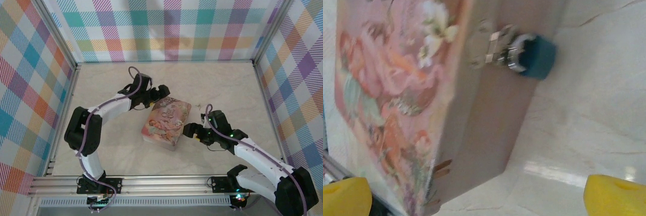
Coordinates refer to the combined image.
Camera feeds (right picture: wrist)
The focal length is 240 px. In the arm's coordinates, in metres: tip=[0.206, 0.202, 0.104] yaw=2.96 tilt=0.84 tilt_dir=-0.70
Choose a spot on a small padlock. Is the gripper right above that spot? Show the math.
Small padlock: at (536, 56)
Spot straight below the gripper: (574, 141)
Gap right in the image ≈ -0.009 m
Gap up in the image ≈ 0.054 m
Image right, in the arm's axes = (cos(yaw), sin(yaw)) = (cos(2.96), sin(2.96)) = (-0.984, 0.181)
Image up, in the arm's axes = (-sin(yaw), cos(yaw)) = (-0.181, -0.984)
Move = gap right * image right + gap up * image up = -0.009 * (-0.984, 0.181) + 0.054 * (-0.181, -0.984) = (-0.001, -0.055) m
New position = tip + move = (0.206, 0.202) + (-0.001, -0.055) = (0.205, 0.147) m
Length of the move = sqrt((-0.001)^2 + (-0.055)^2) = 0.055 m
Lined up (within 0.02 m)? 0.055 >= 0.02, so no
